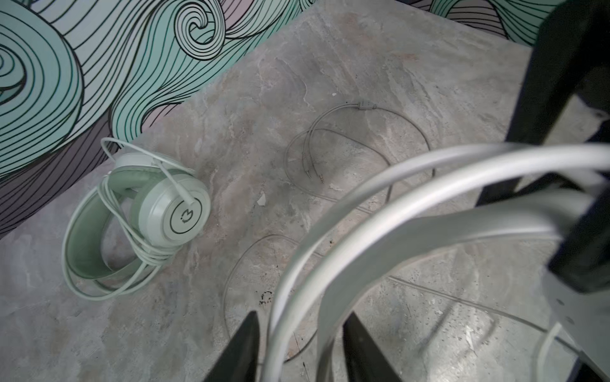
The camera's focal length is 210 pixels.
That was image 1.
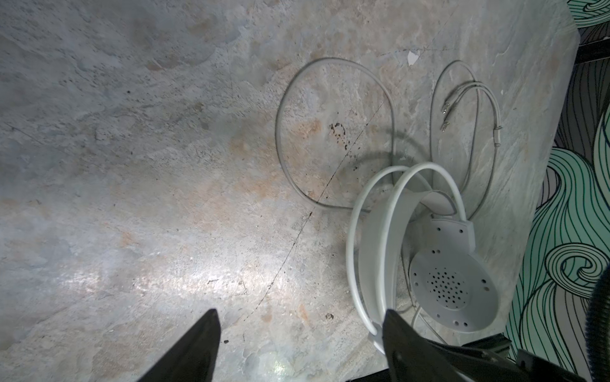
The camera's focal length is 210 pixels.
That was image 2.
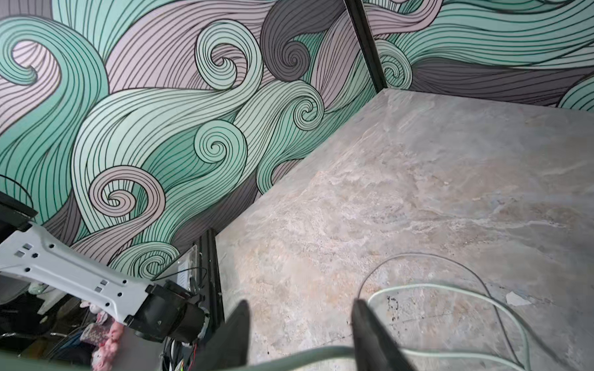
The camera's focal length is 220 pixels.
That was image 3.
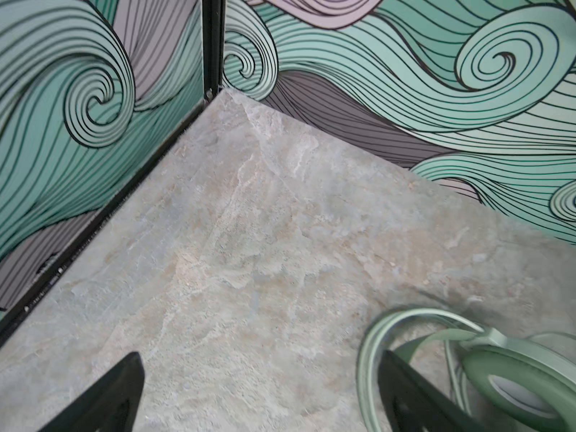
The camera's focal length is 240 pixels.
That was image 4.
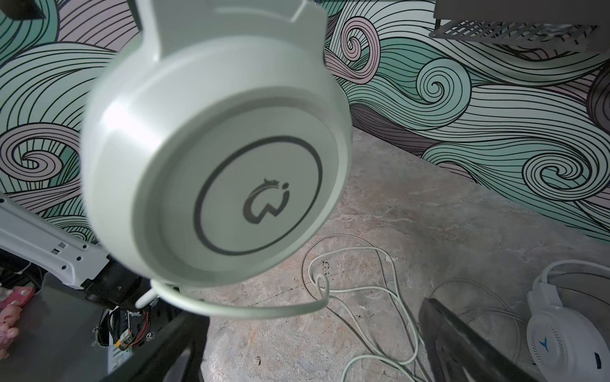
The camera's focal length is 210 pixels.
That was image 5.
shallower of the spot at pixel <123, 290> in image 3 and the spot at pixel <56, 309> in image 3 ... The spot at pixel <123, 290> in image 3.
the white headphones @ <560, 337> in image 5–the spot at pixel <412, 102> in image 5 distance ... 0.538 m.
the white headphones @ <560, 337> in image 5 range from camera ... 0.272 m.
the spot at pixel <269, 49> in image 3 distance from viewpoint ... 0.613 m.
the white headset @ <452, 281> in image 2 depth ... 0.259 m.
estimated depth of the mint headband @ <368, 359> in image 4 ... 0.306 m.
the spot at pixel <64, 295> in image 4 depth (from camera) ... 0.241 m.
